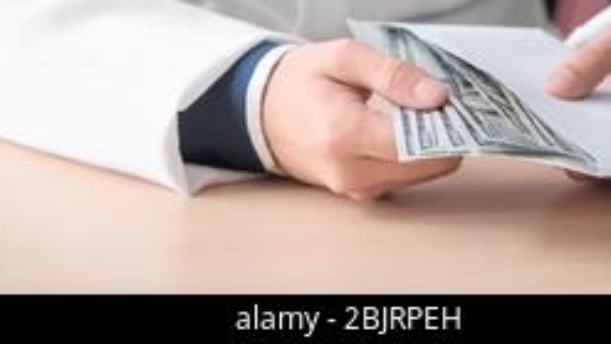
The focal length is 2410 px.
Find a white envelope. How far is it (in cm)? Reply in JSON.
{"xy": [597, 117], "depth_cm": 124.0}
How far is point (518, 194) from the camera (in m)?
1.257
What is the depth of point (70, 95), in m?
1.305
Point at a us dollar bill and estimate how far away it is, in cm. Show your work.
Location: (468, 112)
Edge pixels: (387, 50), (585, 162)
Span in the image = sqrt((585 - 387)^2 + (162 - 50)^2) = 227 px
True span ≈ 11.0 cm
Distance from the camera = focal length * true span / span in the image = 2410 * 11.0 / 227 = 116.8 cm
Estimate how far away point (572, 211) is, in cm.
123.4
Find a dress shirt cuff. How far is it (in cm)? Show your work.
Location: (258, 105)
Edge pixels: (265, 53), (265, 169)
Span in the image = 169 - 53 = 116 px
True span ≈ 6.2 cm
Distance from the camera = focal length * true span / span in the image = 2410 * 6.2 / 116 = 128.8 cm
